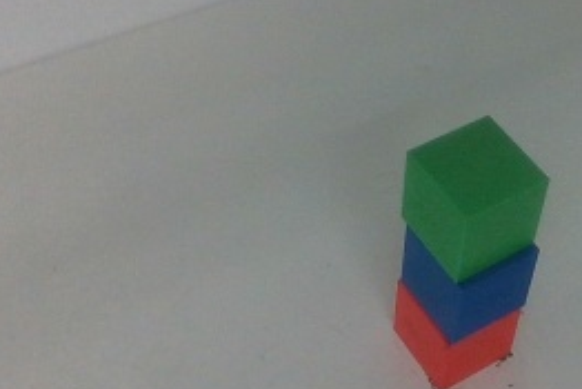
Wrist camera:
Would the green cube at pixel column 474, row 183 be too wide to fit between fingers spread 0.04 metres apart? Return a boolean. true
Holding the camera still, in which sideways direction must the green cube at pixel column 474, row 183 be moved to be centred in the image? left
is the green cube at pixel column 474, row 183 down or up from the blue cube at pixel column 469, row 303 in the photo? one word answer up
